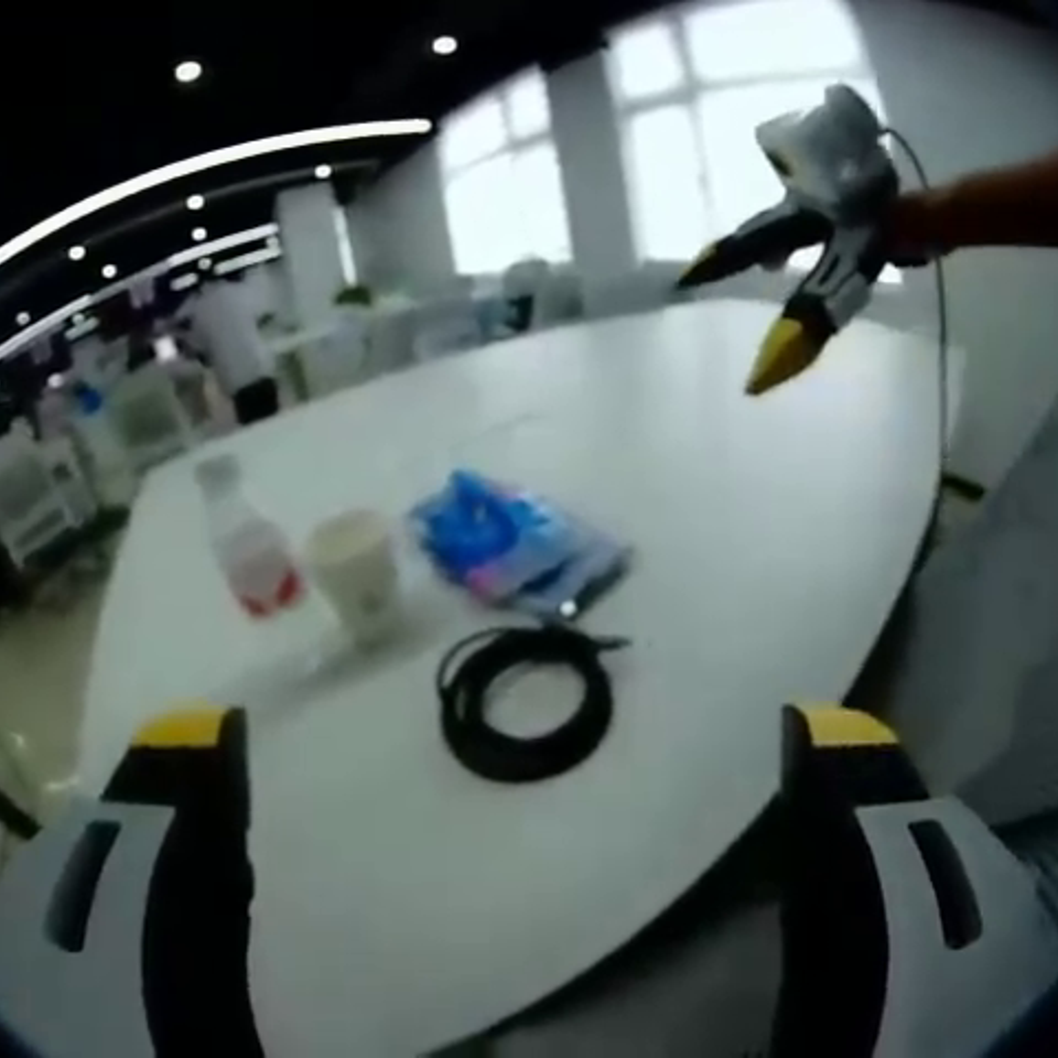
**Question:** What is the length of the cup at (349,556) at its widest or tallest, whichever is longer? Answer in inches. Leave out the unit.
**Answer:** 4.0

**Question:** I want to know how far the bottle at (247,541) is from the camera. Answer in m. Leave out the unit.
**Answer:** 0.264

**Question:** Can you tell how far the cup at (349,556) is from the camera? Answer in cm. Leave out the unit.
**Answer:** 29.8

